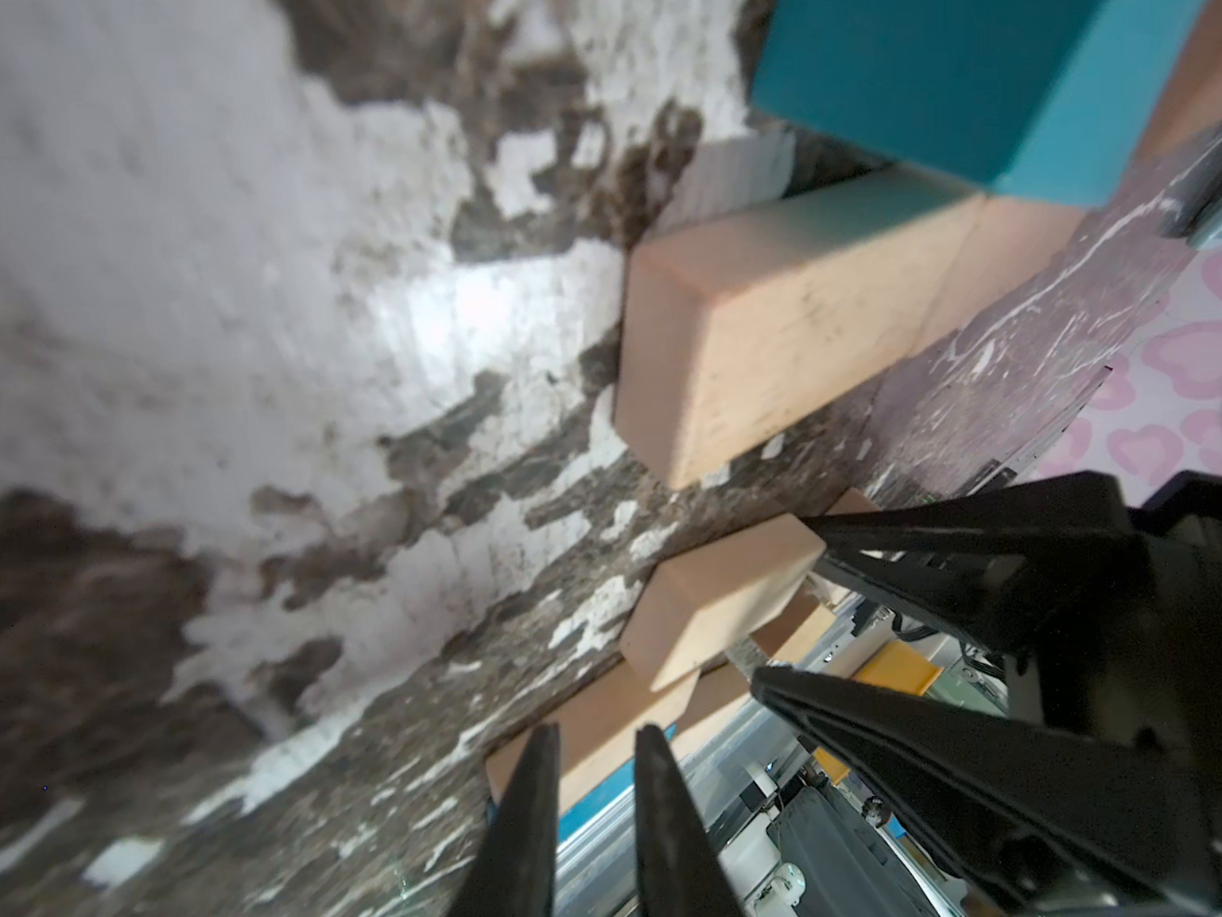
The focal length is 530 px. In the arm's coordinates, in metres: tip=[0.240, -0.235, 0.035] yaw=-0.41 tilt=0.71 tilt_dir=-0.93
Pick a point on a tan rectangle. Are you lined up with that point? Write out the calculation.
Tan rectangle: at (714, 591)
Where the gripper would land if lowered vertically: (528, 646)
Gap right in the image ≈ 0.041 m
Gap up in the image ≈ -0.005 m (as if seen from straight overhead; perspective puts the point's pixel above the landing spot)
Image right, in the arm's axes = (cos(yaw), sin(yaw)) = (cos(-0.41), sin(-0.41)) = (0.917, -0.399)
Image up, in the arm's axes = (-sin(yaw), cos(yaw)) = (0.399, 0.917)
Move = gap right × image right + gap up × image up = 0.041 × (0.917, -0.399) + (-0.005) × (0.399, 0.917) = (0.036, -0.021) m
New position = tip + move = (0.240, -0.235) + (0.036, -0.021) = (0.276, -0.256) m
Distance to move = √(0.036² + (-0.021)²) = 0.042 m
Lined up (within 0.02 m)? 0.042 ≥ 0.02, so no
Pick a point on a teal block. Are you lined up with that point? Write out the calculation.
Teal block: at (1000, 81)
Where the gripper would land if lowered vertically: (528, 646)
Gap right in the image ≈ 0.039 m
Gap up in the image ≈ 0.092 m
Image right, in the arm's axes = (cos(yaw), sin(yaw)) = (cos(-0.41), sin(-0.41)) = (0.917, -0.399)
Image up, in the arm's axes = (-sin(yaw), cos(yaw)) = (0.399, 0.917)
Move = gap right × image right + gap up × image up = 0.039 × (0.917, -0.399) + 0.092 × (0.399, 0.917) = (0.072, 0.069) m
New position = tip + move = (0.240, -0.235) + (0.072, 0.069) = (0.312, -0.166) m
Distance to move = √(0.072² + 0.069²) = 0.100 m
Lined up (within 0.02 m)? 0.100 ≥ 0.02, so no
